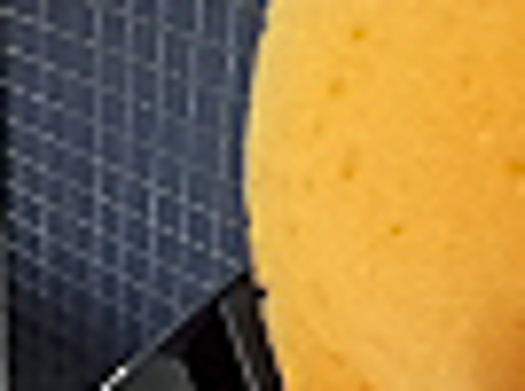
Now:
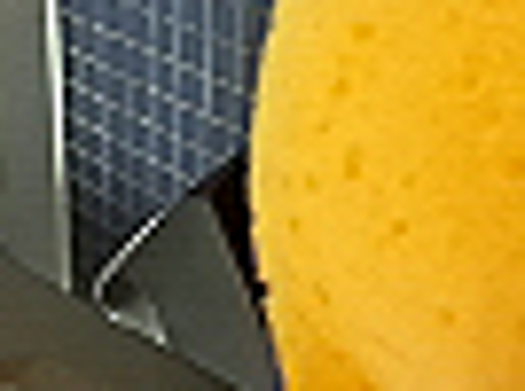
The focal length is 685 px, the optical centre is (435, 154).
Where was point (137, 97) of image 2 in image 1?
[81, 203]
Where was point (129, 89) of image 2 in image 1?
[67, 191]
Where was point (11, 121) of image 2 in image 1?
out of view
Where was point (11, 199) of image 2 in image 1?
out of view
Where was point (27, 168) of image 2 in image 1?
out of view
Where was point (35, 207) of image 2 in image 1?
out of view
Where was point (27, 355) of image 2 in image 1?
out of view
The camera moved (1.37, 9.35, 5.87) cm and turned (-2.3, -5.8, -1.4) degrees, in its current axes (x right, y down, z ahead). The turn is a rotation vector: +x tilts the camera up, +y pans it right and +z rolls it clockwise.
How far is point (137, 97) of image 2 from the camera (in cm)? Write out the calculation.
Match in image 1: (81, 203)
Lens distortion: small
Corrected for the turn = (81, 203) rotated by (2.3, 5.8, 1.4) degrees = (165, 166)
Parallax in y = 166 - 97 = 69 px
Pixels from centre = 166 - 154 = 12 px
Depth = (focal length * move down - pixels from centre * move ahead) / parallax = (685 * 9.35 - 12 * 5.87) / 69 = (6404.75 - 70.44) / 69 = 6334.31 / 69 = 91.8 cm
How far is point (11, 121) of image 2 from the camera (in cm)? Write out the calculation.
Match in image 1: out of view, so can't triangulate
Depth ~ 97.9 cm
